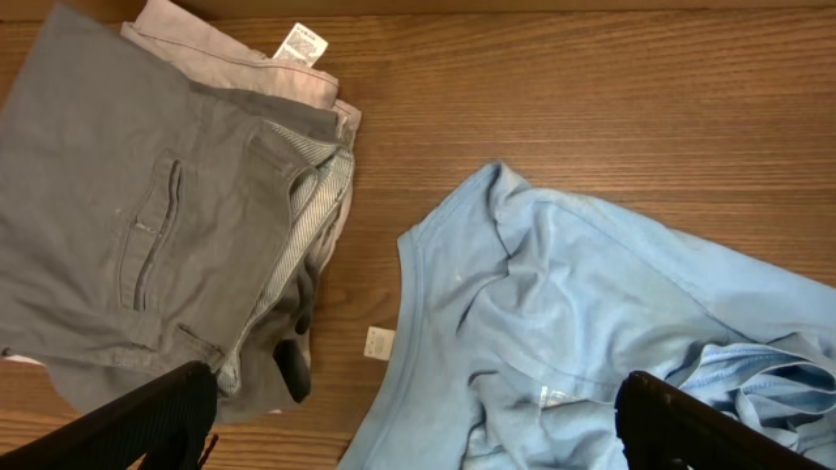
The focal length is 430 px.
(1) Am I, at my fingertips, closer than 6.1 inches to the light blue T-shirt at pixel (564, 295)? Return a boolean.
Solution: false
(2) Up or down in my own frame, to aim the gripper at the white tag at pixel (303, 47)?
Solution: up
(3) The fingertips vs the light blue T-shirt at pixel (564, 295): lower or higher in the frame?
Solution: lower
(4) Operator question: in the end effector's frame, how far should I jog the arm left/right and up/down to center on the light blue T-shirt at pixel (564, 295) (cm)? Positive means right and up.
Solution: [12.2, -12.8]
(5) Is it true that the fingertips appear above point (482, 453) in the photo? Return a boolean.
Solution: true
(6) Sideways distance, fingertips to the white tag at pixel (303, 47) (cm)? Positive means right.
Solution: -10.8
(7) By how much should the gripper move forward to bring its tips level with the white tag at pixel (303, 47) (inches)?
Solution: 14.2
